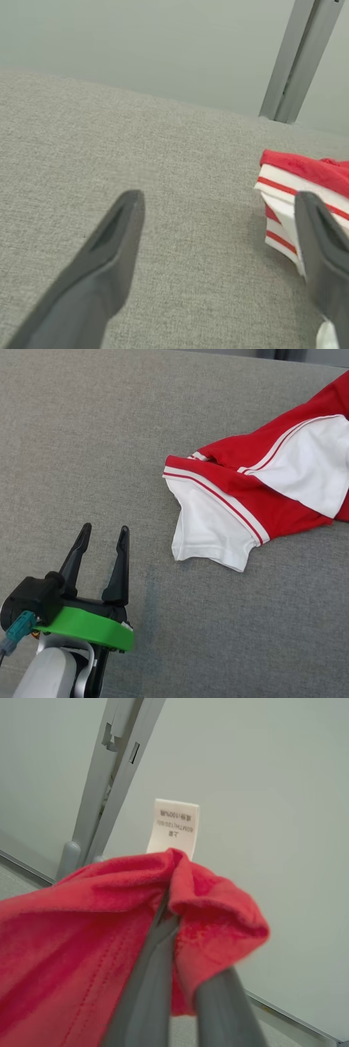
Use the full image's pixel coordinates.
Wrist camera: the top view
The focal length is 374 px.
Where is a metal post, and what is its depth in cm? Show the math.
Pixel: (314, 17)
Edge pixels: (293, 7), (335, 24)
Apparent size = sqrt((335 - 293)^2 + (24 - 7)^2) = 45 px
Physical size ≈ 7.8 cm
Distance = focal length * physical size / apparent size = 374 * 7.8 / 45 = 64.8 cm
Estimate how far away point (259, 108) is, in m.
0.724
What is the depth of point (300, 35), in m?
0.646
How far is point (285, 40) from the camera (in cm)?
64.9
